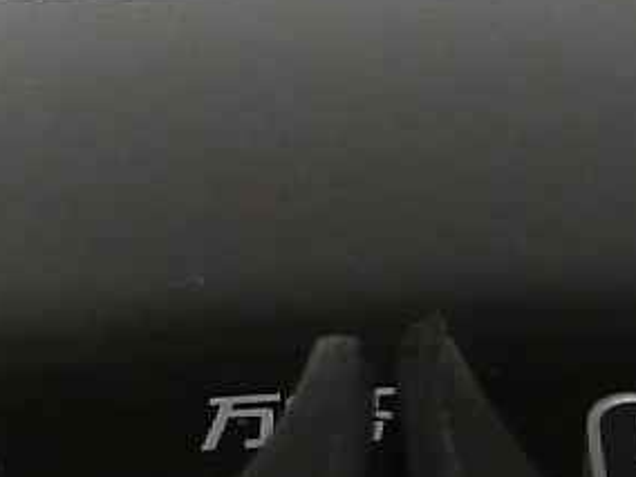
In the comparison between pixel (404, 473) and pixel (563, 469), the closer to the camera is pixel (404, 473).
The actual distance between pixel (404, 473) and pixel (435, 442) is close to 0.4 inches.
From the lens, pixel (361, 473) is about 3.5 inches away.
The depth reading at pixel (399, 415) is 3.9 inches.
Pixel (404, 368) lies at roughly 4.2 inches from the camera.
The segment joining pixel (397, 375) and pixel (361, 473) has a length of 0.6 inches.
